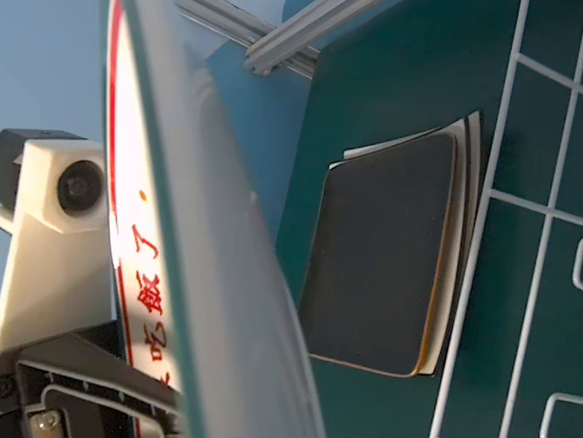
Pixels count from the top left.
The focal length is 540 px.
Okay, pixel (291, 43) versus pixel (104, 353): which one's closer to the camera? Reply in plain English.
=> Pretty sure it's pixel (104, 353).
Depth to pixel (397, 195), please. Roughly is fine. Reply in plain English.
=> Depth: 52 centimetres.
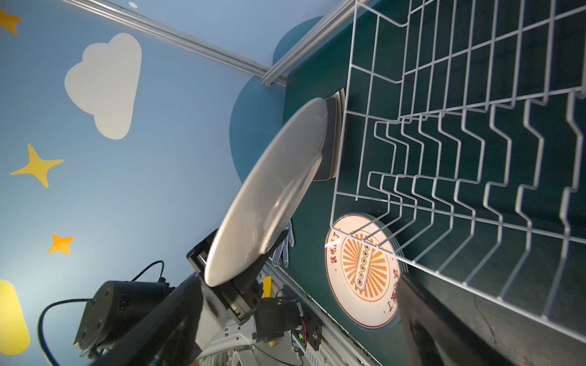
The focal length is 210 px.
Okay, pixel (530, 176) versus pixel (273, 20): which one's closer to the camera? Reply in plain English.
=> Pretty sure it's pixel (530, 176).
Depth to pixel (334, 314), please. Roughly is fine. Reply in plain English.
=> Depth: 50 centimetres.
